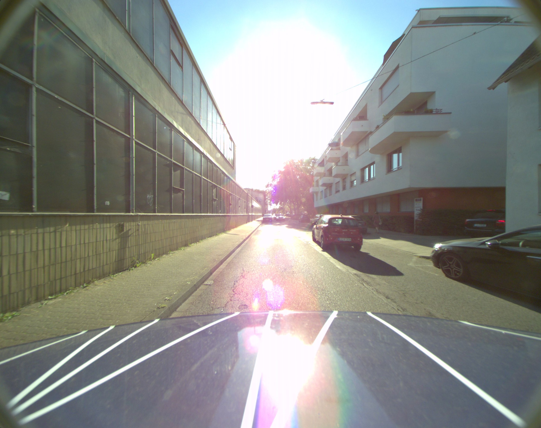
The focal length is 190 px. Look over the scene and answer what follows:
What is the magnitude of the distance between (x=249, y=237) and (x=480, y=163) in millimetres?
15347

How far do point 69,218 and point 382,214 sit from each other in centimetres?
2072

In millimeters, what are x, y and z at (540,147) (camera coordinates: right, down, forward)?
(8603, -2182, 6071)

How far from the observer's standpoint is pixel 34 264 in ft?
9.18

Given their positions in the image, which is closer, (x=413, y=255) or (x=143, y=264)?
(x=143, y=264)

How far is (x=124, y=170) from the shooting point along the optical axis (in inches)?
183

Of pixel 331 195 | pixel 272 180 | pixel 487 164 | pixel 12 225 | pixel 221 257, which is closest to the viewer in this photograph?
pixel 12 225

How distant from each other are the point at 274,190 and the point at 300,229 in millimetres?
45184

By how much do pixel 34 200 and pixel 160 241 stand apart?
3.26m

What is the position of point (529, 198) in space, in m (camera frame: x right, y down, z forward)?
(8.59, -0.57, 6.33)

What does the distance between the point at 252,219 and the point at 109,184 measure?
30.6 m

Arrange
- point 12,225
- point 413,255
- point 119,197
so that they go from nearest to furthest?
point 12,225, point 119,197, point 413,255

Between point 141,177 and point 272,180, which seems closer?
point 141,177

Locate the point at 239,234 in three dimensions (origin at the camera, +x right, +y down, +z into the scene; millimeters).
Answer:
(-2438, 1401, 14664)

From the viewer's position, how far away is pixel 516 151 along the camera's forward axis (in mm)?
6692

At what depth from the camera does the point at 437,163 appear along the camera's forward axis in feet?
39.0

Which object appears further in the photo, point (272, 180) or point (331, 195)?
point (272, 180)

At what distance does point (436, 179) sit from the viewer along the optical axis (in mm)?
11898

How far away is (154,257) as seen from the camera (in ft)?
18.8

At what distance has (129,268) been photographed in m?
4.63

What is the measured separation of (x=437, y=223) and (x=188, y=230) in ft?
47.2

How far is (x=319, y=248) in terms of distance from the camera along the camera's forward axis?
842 cm

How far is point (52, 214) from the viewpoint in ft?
10.3
